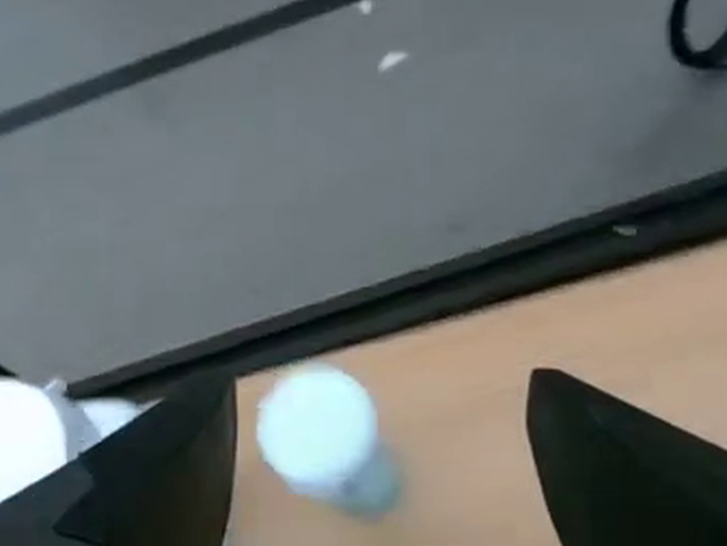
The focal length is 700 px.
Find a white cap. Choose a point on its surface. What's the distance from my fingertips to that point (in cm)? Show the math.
Where the fingertips would meet: pixel (378, 408), depth: about 11.0 cm
White cap: pixel (316, 426), depth: about 15.0 cm
Forward = object depth - fingertip depth = 15.0 - 11.0 = 4.0 cm
Right of the fingertips: about -1.0 cm
Down from the fingertips: about 1.1 cm
Straight-line distance = sqrt(forward^2 + right^2 + down^2) = sqrt(4.0^2 + (-1.0)^2 + 1.1^2) = 4.3 cm
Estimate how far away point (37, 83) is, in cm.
164.2
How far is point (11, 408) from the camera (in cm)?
14.4
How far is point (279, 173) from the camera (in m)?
1.357
